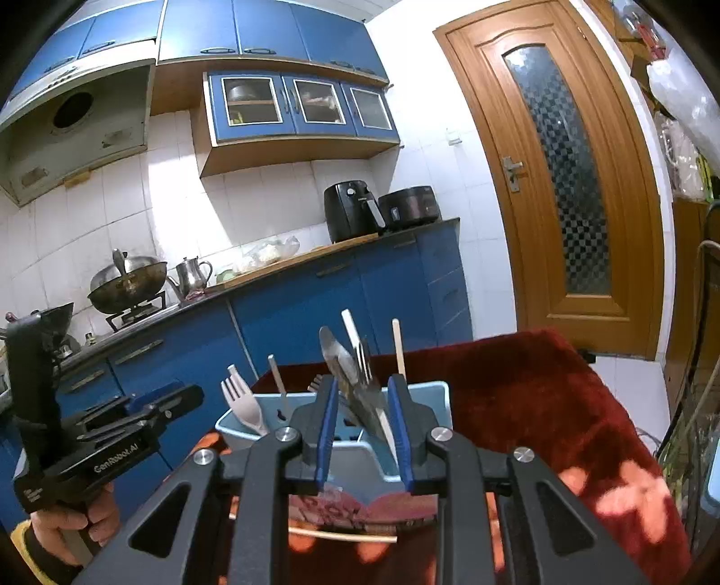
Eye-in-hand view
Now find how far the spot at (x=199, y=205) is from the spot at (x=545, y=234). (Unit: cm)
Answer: About 162.0 cm
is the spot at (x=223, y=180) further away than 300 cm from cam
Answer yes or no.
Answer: No
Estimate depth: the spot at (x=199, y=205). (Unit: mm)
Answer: About 1012 mm
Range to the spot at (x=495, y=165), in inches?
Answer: About 43.8 in
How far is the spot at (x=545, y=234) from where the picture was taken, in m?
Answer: About 1.084 m
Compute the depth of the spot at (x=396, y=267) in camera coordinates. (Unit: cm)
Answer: About 111.3 cm
